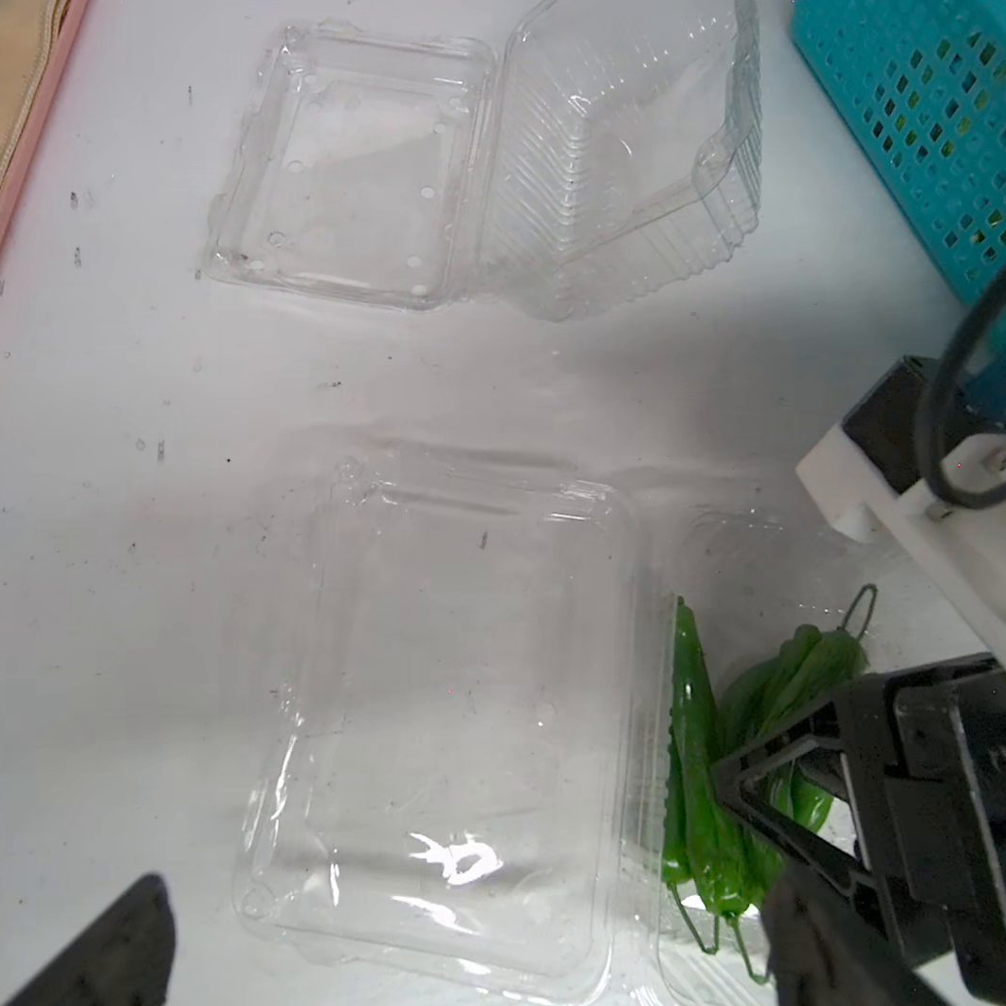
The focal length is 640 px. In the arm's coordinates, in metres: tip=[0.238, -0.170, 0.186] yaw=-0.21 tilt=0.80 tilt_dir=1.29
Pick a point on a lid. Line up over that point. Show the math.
Lid: at (438, 805)
Spot straight below the gripper: (426, 823)
Error right in the picture ≈ 0.005 m
Error up in the picture ≈ 0.006 m
Picture right, in the arm's axes = (cos(yaw), sin(yaw)) = (cos(-0.21), sin(-0.21)) = (0.978, -0.208)
Picture up, in the arm's axes = (-sin(yaw), cos(yaw)) = (0.208, 0.978)
Move = error right × picture right + error up × picture up = 0.005 × (0.978, -0.208) + 0.006 × (0.208, 0.978) = (0.006, 0.005) m
Goal = tip + move = (0.238, -0.170) + (0.006, 0.005) = (0.244, -0.165) m
Distance to move = √(0.006² + 0.005²) = 0.008 m
Lined up already (within 0.02 m)? 0.008 < 0.02, so yes
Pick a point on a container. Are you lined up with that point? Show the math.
Container: at (432, 177)
Spot straight below the gripper: (426, 823)
Error right in the picture ≈ 0.000 m
Error up in the picture ≈ 0.314 m
Picture right, in the arm's axes = (cos(yaw), sin(yaw)) = (cos(-0.21), sin(-0.21)) = (0.978, -0.208)
Picture up, in the arm's axes = (-sin(yaw), cos(yaw)) = (0.208, 0.978)
Move = error right × picture right + error up × picture up = 0.000 × (0.978, -0.208) + 0.314 × (0.208, 0.978) = (0.065, 0.307) m
Goal = tip + move = (0.238, -0.170) + (0.065, 0.307) = (0.303, 0.137) m
Distance to move = √(0.065² + 0.307²) = 0.314 m
Lined up (within 0.02 m)? 0.314 ≥ 0.02, so no
